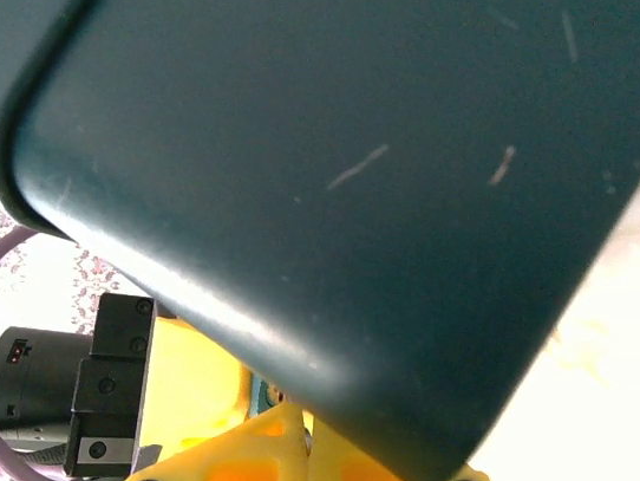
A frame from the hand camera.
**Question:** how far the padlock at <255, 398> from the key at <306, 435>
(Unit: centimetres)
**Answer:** approx. 4.0 cm

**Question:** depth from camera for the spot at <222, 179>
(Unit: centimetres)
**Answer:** approx. 5.5 cm

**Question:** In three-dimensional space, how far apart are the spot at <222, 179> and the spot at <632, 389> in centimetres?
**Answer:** approx. 19.4 cm

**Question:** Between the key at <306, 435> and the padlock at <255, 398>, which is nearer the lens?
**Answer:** the key

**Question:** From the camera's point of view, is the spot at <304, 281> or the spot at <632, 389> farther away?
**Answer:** the spot at <632, 389>

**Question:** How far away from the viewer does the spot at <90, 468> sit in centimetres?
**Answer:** approx. 16.6 cm

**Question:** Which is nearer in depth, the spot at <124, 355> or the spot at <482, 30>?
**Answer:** the spot at <482, 30>

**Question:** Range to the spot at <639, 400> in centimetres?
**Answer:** approx. 17.7 cm

